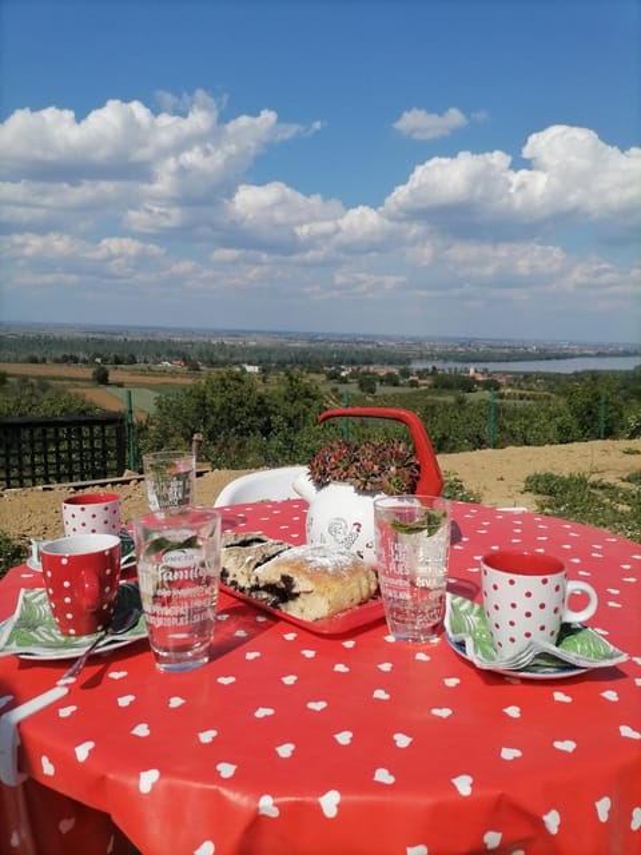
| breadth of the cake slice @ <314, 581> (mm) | 81 |
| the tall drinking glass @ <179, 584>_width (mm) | 73 |
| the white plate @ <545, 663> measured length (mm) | 180 |
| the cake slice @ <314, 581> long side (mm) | 132 |
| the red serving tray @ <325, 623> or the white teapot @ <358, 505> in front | red serving tray |
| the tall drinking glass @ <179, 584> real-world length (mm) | 149 |
